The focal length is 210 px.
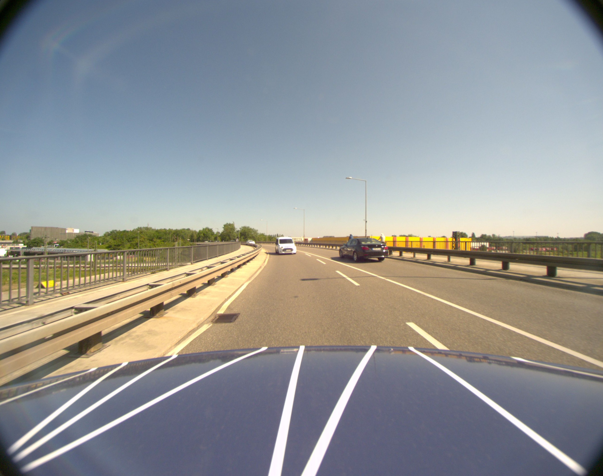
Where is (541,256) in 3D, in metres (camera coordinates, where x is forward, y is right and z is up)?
(8.88, 10.00, -0.65)

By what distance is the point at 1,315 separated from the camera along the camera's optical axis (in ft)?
13.1

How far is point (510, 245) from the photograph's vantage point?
1000 cm

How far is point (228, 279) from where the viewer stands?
8.34m

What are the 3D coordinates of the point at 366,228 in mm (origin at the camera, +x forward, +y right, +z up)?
(25920, 7836, 1453)

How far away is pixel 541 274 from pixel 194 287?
1145 cm

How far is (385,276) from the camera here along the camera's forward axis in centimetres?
881

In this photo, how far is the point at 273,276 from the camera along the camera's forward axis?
9.65 meters

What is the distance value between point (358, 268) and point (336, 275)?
83.2 inches

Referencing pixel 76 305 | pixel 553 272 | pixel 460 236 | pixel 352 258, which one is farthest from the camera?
pixel 460 236

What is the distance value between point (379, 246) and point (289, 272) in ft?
16.5

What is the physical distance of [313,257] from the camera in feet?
58.8

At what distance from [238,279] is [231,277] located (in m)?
0.35

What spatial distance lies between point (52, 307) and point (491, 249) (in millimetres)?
16443

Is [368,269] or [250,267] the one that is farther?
[250,267]

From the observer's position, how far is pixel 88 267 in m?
5.46

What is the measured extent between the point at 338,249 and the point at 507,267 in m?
19.4

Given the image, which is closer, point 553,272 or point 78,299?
point 78,299

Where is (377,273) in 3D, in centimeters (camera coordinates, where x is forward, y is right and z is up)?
(943, 333, -148)

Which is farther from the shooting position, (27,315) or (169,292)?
(27,315)

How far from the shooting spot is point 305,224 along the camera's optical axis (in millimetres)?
50879

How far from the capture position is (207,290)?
255 inches

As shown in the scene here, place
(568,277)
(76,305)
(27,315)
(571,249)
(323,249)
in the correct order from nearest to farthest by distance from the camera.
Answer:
(27,315) < (76,305) < (568,277) < (571,249) < (323,249)
